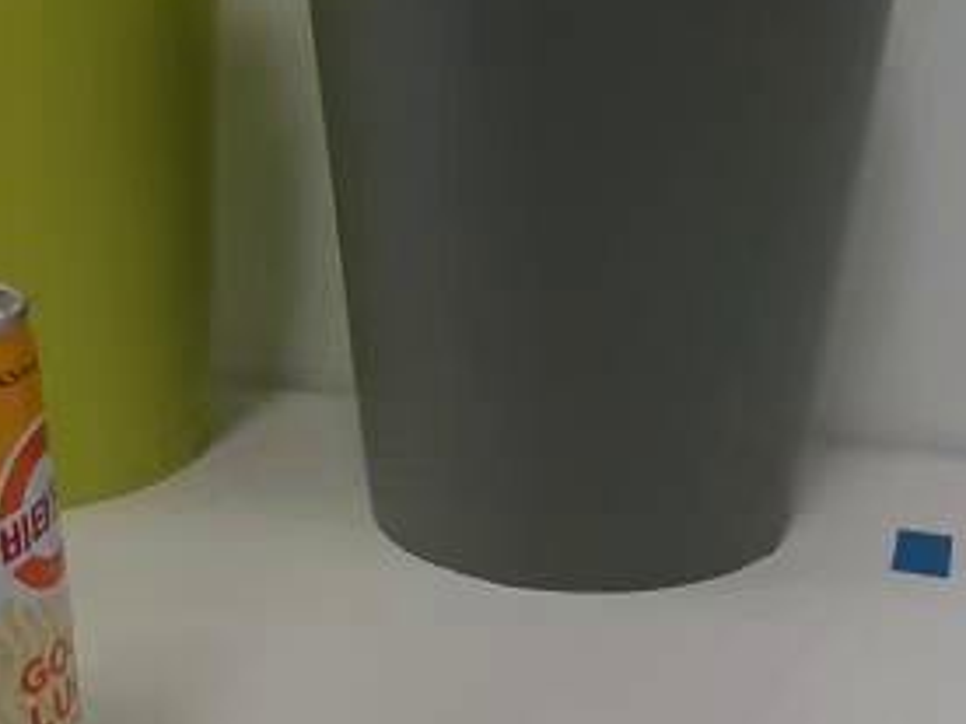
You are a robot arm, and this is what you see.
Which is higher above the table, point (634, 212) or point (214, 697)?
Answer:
point (634, 212)
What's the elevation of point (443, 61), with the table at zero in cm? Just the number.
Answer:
16.9
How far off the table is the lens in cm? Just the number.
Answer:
20.4
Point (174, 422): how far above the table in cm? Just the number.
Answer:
2.1
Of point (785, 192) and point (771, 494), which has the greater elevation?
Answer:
point (785, 192)
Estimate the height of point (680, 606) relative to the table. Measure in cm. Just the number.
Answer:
0.0
